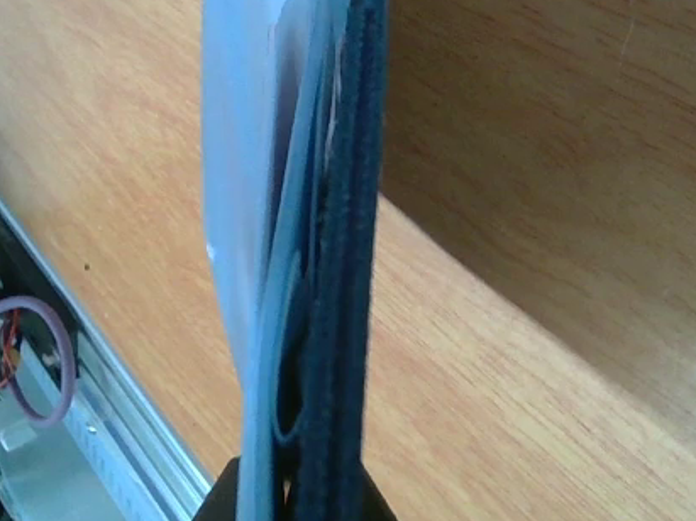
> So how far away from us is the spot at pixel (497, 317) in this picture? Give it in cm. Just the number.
15.4
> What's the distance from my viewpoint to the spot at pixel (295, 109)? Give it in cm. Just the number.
8.1
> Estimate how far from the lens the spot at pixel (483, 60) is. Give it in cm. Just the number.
13.5
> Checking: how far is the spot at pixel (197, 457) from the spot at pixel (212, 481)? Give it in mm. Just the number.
13
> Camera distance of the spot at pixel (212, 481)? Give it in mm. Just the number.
308
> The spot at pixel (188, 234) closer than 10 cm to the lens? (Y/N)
N.
